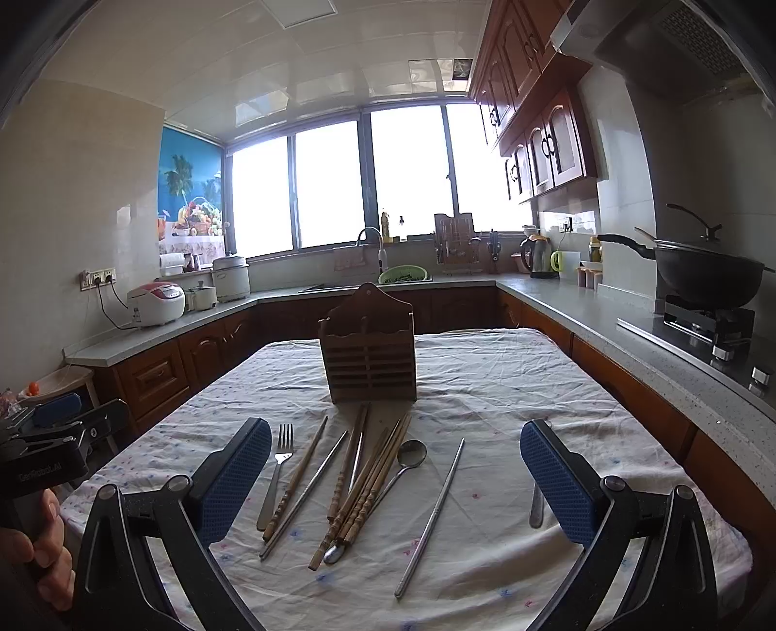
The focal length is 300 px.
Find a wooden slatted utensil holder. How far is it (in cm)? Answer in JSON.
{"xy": [367, 336], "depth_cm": 44.0}
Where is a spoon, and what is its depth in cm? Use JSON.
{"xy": [413, 452], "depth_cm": 31.5}
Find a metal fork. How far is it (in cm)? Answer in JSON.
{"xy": [286, 430], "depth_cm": 39.4}
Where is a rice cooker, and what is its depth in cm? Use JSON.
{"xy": [230, 270], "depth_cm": 170.5}
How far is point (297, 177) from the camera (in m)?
2.182
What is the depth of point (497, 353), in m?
0.618
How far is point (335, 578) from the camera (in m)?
0.171
